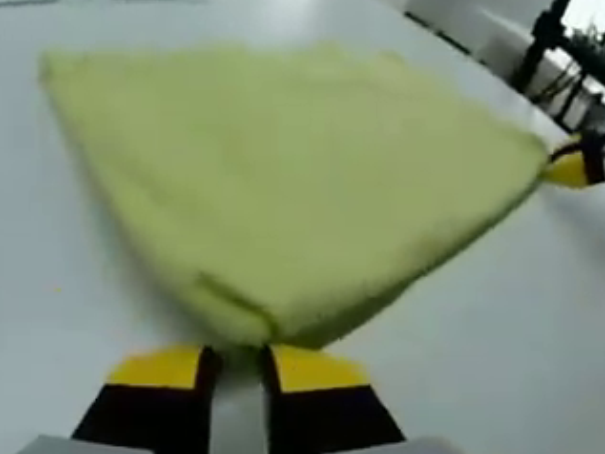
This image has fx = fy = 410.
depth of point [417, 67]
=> Approximately 16.7 inches
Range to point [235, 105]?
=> Approximately 8.9 inches
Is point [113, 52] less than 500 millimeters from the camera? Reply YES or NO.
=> YES
